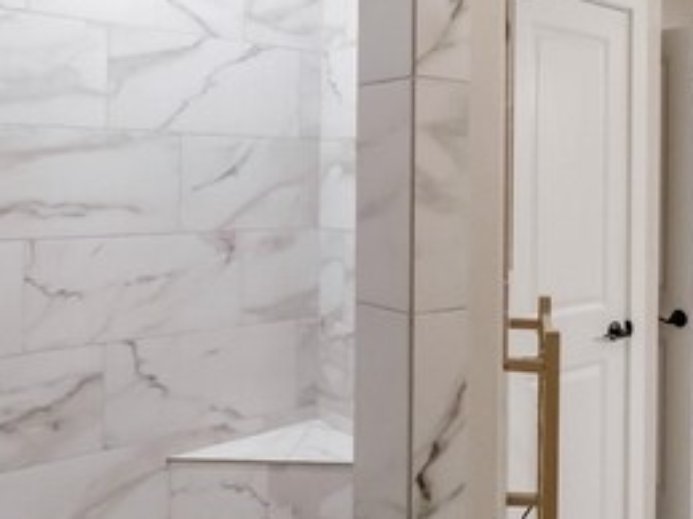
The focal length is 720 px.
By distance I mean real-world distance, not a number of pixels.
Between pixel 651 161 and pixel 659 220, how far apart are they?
1.03ft

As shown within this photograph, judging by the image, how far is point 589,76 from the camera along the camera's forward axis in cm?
236

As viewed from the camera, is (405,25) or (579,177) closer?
(405,25)

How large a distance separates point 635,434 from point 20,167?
85.8 inches

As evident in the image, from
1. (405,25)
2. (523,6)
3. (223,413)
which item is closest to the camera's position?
(405,25)

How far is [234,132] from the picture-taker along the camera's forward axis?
2.49m

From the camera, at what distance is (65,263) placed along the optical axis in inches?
90.6

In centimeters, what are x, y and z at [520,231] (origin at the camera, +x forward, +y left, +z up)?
(223, -56, 9)

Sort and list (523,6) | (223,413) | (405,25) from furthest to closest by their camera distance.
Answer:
1. (223,413)
2. (523,6)
3. (405,25)

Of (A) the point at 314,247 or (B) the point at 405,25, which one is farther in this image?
(A) the point at 314,247

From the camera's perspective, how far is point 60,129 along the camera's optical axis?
88.9 inches

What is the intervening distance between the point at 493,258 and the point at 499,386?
0.21 meters

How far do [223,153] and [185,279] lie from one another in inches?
16.5

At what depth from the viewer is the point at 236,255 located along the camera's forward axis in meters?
2.54

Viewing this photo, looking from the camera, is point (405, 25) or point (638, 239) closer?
point (405, 25)

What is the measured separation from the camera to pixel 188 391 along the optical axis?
2.50 m

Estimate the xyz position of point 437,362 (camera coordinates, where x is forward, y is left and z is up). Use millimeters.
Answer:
(1036, -136, -141)

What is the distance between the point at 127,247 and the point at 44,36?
65cm

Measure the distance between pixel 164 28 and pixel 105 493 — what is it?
1.40 m

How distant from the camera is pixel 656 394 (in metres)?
2.76

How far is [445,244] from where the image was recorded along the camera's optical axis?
102 cm

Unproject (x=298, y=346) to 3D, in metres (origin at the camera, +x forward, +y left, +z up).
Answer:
(2.68, 0.14, -0.29)

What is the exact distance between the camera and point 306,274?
2.66m
